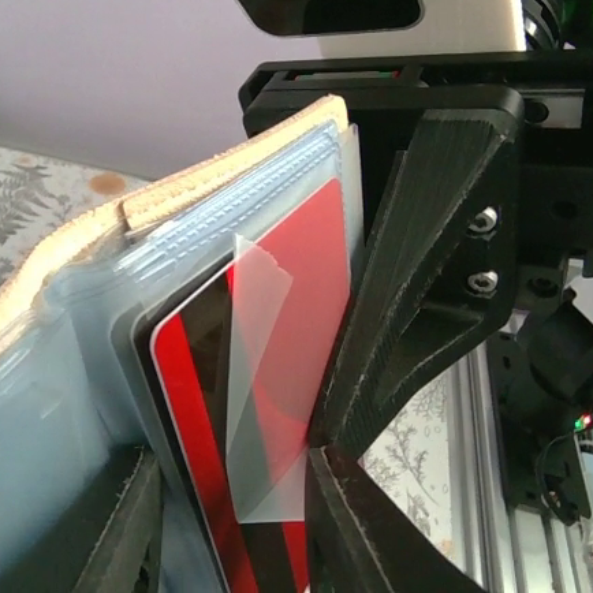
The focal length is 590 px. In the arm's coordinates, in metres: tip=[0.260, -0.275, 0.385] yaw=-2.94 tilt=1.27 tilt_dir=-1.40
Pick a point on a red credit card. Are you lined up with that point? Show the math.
Red credit card: pixel (260, 548)
Going straight down, the gripper lands at: (236, 477)
Error right in the picture ≈ 0.006 m
Error up in the picture ≈ -0.003 m
Picture right, in the arm's axes = (cos(yaw), sin(yaw)) = (cos(-2.94), sin(-2.94)) = (-0.980, -0.200)
Picture up, in the arm's axes = (-sin(yaw), cos(yaw)) = (0.200, -0.980)
Move = error right × picture right + error up × picture up = 0.006 × (-0.980, -0.200) + (-0.003) × (0.200, -0.980) = (-0.006, 0.002) m
Goal = tip + move = (0.260, -0.275) + (-0.006, 0.002) = (0.254, -0.273) m
Distance to move = √((-0.006)² + 0.002²) = 0.006 m
Lined up (within 0.02 m)? 0.006 < 0.02, so yes
